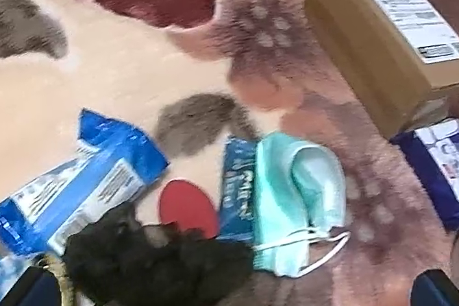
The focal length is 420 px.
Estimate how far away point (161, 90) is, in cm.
33.8
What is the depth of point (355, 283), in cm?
28.8
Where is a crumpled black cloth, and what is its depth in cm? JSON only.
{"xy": [153, 279], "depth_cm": 22.5}
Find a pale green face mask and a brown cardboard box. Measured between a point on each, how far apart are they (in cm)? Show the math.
Pale green face mask: at (301, 193), depth ~ 27.4 cm
Brown cardboard box: at (393, 39), depth ~ 32.8 cm
Offset across the image ~ 15.0 cm
Depth offset = 32.8 - 27.4 = 5.4 cm
Straight-line distance = sqrt(offset across the image**2 + depth offset**2) = sqrt(15.0**2 + 5.4**2) = 15.9 cm
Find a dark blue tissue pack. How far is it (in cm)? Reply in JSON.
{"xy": [451, 173], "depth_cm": 33.0}
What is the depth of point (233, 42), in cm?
37.9
